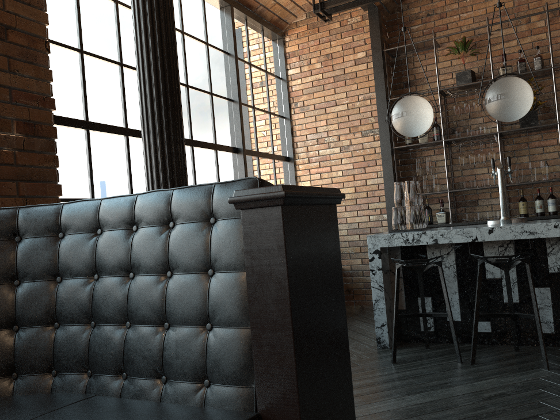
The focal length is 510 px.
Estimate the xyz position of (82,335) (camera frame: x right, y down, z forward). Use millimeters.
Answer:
(-728, 464, 1877)

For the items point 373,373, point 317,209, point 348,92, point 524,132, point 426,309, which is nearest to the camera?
point 317,209

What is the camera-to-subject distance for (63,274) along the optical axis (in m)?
1.97

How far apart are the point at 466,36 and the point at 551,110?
127 centimetres

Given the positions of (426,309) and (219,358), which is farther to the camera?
(426,309)

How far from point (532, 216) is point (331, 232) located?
4.56 metres

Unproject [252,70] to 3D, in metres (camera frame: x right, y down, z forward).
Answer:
(-0.32, -1.61, 5.90)

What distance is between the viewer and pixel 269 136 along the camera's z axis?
6120 mm

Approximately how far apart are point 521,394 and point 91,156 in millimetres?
3136

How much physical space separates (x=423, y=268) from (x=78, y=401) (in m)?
2.74

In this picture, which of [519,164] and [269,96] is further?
[269,96]

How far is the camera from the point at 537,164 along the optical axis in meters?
5.38

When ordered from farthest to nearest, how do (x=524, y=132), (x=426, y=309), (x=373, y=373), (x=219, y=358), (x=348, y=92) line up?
(x=348, y=92), (x=524, y=132), (x=426, y=309), (x=373, y=373), (x=219, y=358)

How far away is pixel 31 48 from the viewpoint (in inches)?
121

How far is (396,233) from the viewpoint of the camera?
3961 mm

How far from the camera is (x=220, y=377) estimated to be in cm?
158

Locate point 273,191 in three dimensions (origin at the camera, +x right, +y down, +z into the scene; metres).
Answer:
(-0.02, -0.05, 1.45)

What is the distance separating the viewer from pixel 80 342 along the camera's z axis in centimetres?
187

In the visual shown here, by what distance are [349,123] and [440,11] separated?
1685 mm

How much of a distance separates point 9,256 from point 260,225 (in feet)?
3.70

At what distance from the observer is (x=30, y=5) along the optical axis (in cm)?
310

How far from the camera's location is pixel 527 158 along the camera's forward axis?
5.65 m

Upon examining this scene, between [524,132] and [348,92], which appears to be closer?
[524,132]
